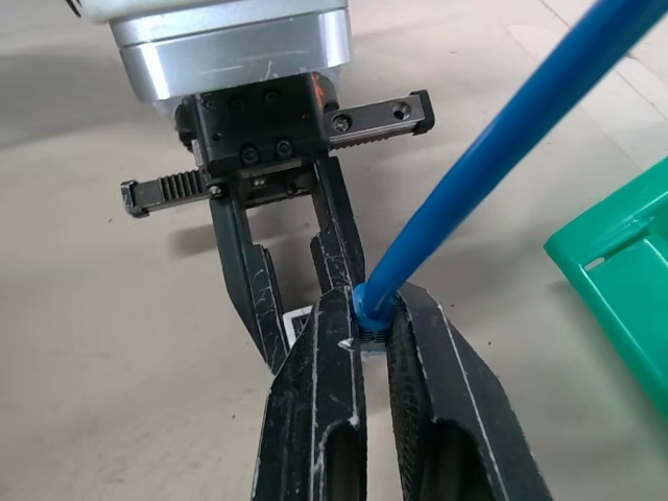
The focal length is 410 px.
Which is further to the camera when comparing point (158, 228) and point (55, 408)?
point (158, 228)

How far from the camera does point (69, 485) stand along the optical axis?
0.12 meters

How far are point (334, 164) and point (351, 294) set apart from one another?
0.228 ft

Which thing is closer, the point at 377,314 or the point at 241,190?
the point at 377,314

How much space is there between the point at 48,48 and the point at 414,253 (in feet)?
0.85

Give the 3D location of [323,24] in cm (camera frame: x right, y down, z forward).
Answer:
(-0.1, -4.6, 8.3)

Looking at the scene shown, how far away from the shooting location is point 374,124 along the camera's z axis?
14.0 centimetres

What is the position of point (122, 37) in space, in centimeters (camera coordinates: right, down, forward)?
(-3.9, -4.1, 7.8)

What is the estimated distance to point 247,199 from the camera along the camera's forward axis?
0.489 ft

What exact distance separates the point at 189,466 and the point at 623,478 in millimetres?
130

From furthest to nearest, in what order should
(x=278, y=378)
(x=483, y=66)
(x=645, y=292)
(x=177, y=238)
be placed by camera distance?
(x=483, y=66) > (x=177, y=238) > (x=645, y=292) > (x=278, y=378)

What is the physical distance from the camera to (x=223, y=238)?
133 millimetres

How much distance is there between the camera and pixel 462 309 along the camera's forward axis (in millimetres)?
150

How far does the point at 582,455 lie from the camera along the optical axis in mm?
125

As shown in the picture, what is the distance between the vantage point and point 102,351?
140mm

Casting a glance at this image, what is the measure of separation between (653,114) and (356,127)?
17.1 cm

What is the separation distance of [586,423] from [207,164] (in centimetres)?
14.3

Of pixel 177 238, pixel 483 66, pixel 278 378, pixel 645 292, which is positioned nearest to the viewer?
pixel 278 378

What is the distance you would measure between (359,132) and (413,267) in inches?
3.37

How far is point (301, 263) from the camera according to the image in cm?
16.6

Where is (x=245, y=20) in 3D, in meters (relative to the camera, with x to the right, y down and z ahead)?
(-0.016, -0.045, 0.079)

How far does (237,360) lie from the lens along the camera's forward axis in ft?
0.46

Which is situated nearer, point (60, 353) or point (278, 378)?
point (278, 378)
